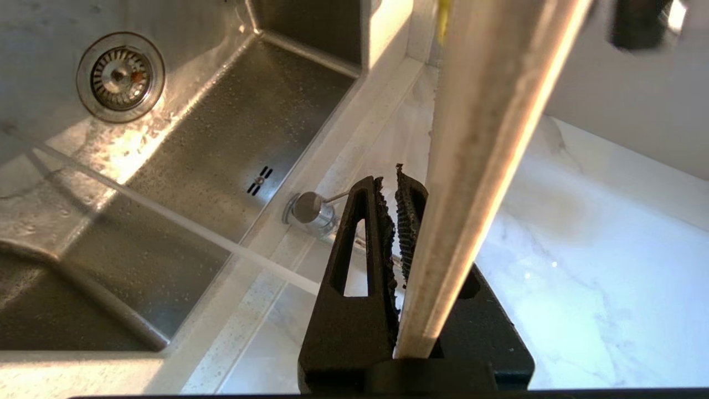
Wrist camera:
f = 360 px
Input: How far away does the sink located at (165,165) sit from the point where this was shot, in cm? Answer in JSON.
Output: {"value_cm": 52.3}
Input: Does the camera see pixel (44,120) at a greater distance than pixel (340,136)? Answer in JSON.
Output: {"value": false}
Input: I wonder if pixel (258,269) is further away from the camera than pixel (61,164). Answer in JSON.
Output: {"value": true}
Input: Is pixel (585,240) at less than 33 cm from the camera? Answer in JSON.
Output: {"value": false}
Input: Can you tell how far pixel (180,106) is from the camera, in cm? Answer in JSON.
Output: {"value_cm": 54.1}
